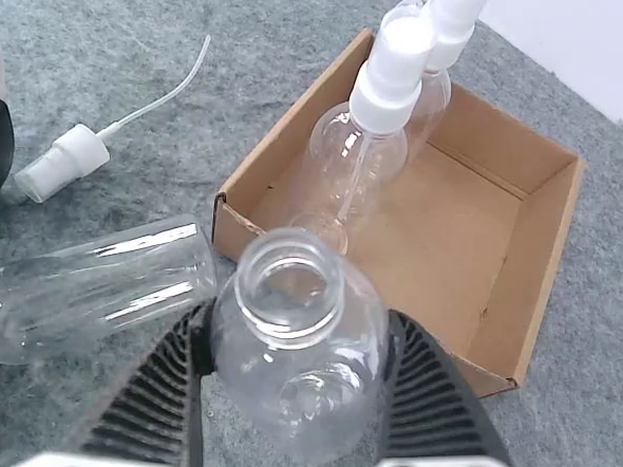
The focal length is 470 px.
pixel (106, 402) distance from the box floor at (460, 246) - 25 centimeters.
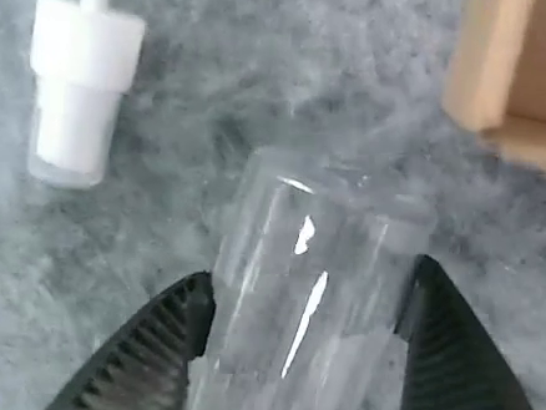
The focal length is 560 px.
pixel (148, 135) distance from pixel (289, 198) - 5 centimeters.
